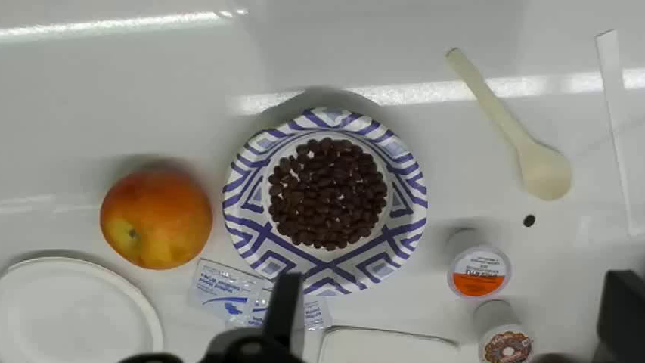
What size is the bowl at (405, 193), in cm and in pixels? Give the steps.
Physical size ≈ 15.2 cm
Edges: (233, 247), (416, 162)
Size in the image = sqrt((416 - 233)^2 + (247 - 162)^2) = 202 px
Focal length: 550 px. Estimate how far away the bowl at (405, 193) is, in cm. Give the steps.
Depth = focal length * physical size / size in the image = 550 * 15.2 / 202 = 41.4 cm
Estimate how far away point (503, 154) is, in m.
0.437
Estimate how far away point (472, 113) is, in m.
0.421
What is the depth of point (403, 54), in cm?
39.9
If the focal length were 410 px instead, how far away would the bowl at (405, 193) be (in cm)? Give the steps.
Depth = focal length * physical size / size in the image = 410 * 15.2 / 202 = 30.9 cm
